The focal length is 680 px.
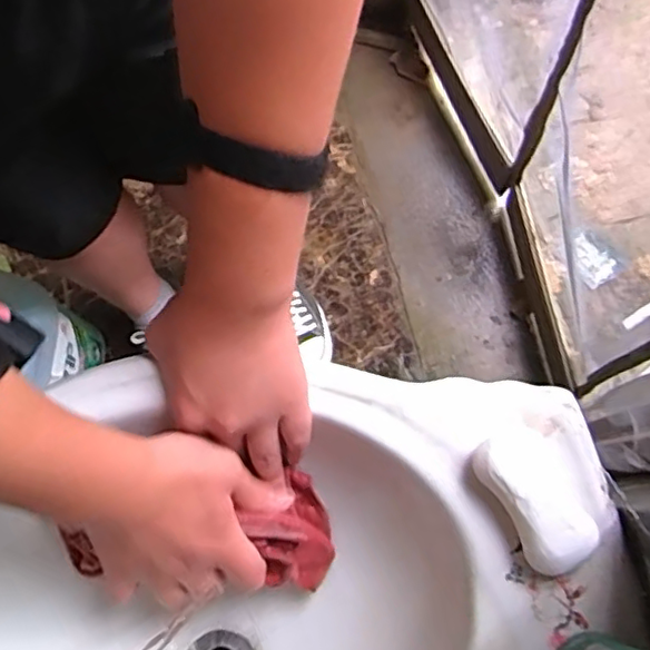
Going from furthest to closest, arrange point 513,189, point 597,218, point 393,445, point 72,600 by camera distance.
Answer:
point 597,218, point 513,189, point 72,600, point 393,445

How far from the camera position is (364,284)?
121.8 cm

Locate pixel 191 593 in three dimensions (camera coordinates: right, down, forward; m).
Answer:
(-0.094, 0.191, 0.480)

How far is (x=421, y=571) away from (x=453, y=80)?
39.44 inches

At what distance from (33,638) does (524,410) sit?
0.386 m

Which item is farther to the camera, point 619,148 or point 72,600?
point 619,148

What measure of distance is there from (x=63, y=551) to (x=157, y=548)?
12.9 centimetres

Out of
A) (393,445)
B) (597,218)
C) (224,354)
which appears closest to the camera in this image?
(224,354)

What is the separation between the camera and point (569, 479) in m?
0.439

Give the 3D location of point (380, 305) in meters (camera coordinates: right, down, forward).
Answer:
(0.098, -0.035, 1.206)

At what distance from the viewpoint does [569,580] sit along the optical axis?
427 mm

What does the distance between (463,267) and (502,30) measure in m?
0.509

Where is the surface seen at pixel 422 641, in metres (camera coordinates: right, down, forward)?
(0.066, 0.215, 0.459)

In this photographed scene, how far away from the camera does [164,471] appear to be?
0.418 m

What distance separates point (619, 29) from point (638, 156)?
26.7 cm

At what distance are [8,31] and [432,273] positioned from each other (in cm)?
86.2

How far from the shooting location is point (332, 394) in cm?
46.7

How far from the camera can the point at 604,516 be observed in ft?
1.426

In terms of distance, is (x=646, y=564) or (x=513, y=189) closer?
(x=646, y=564)

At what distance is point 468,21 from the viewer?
1326 mm

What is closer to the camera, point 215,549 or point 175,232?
point 215,549

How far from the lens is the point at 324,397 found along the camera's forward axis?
46.7 cm

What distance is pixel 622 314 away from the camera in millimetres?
1255
